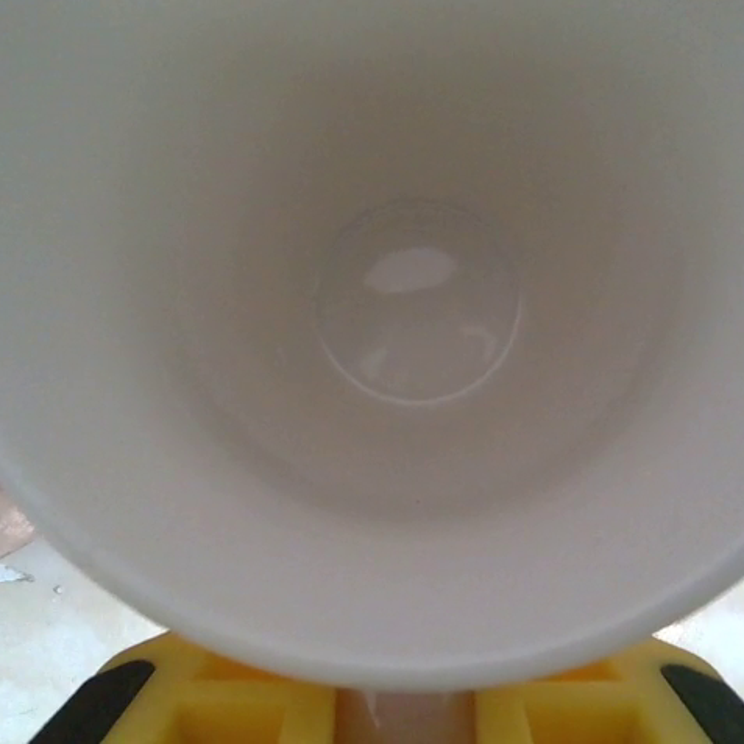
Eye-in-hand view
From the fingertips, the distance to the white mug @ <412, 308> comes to 2.5 in.
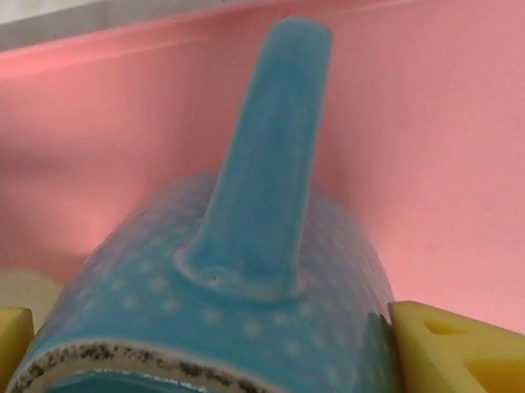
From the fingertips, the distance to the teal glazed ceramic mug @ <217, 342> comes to 1.2 in.
